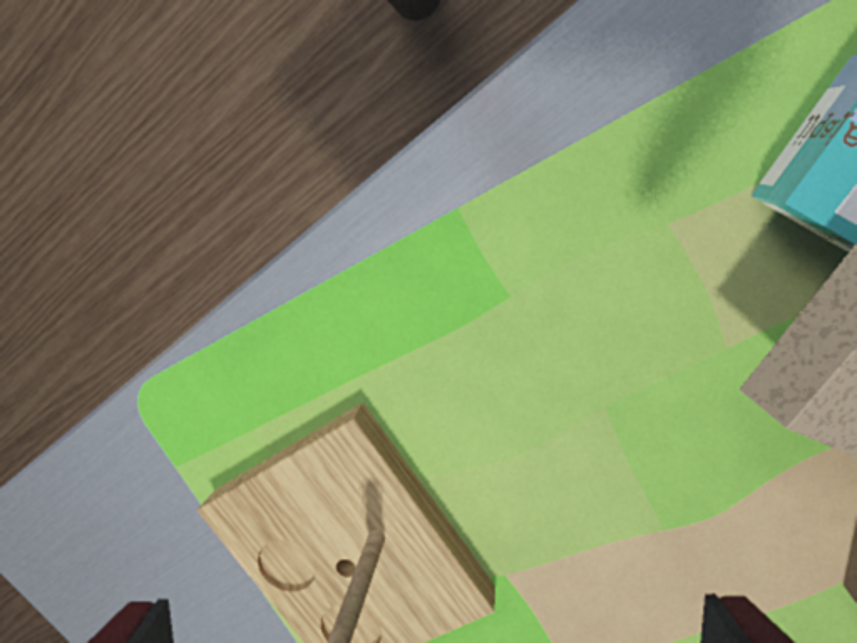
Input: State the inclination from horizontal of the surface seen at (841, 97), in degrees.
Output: about 90°
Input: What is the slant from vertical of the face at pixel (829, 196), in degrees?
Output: about 90°
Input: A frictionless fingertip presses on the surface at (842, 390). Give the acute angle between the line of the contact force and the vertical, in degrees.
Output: about 26°
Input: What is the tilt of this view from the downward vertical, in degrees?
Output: about 19°
